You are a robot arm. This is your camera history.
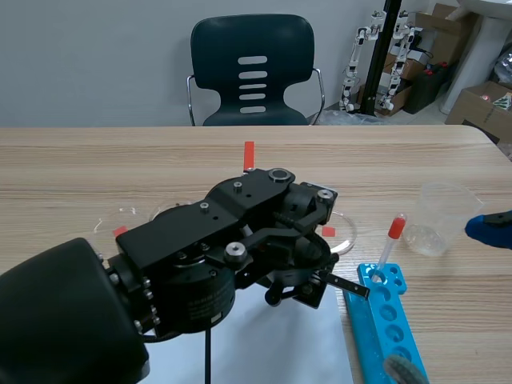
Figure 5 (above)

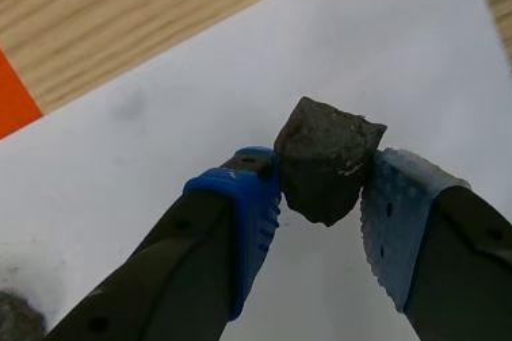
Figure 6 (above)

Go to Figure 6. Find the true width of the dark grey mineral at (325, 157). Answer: 2.5 centimeters
